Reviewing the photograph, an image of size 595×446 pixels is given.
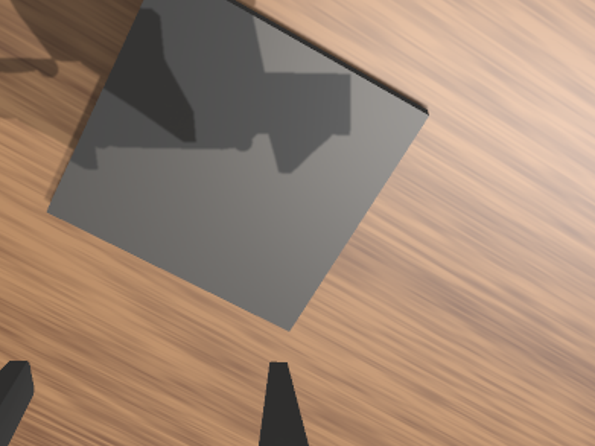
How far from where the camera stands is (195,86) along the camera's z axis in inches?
8.27

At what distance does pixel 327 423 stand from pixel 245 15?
13.0 centimetres

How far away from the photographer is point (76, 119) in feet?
0.727

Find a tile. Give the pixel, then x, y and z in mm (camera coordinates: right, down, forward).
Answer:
[232, 149], at (-17, -19, 217)

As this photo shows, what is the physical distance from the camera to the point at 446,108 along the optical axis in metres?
0.213

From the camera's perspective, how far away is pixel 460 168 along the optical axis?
220 mm

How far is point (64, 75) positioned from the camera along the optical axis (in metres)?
0.217

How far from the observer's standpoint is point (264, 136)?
0.215 metres

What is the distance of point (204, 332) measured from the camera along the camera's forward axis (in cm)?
24.8

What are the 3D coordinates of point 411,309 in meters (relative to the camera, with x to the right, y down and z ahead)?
(0.034, 0.026, 0.240)

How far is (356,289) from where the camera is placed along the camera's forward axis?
23.8 centimetres

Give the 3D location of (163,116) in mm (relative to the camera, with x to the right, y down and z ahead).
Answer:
(-35, -28, 214)
